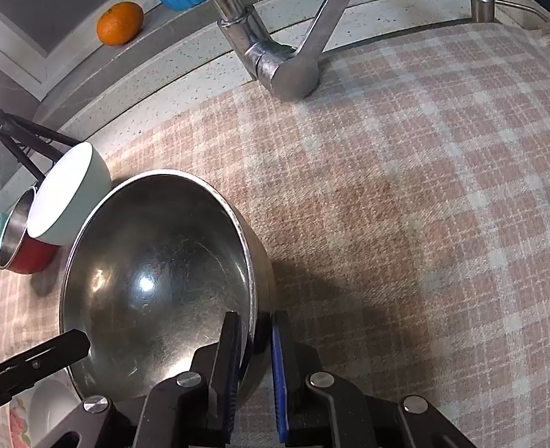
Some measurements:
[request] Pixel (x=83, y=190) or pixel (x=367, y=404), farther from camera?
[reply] Pixel (x=83, y=190)
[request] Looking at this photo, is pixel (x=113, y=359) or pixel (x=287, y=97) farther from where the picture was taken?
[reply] Pixel (x=287, y=97)
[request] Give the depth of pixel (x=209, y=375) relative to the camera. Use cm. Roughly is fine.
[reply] 8 centimeters
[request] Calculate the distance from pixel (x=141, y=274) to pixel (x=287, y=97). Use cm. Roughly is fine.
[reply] 17 centimeters
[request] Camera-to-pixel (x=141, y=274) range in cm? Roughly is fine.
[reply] 18 centimeters
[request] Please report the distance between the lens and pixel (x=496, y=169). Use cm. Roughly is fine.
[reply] 16 centimeters
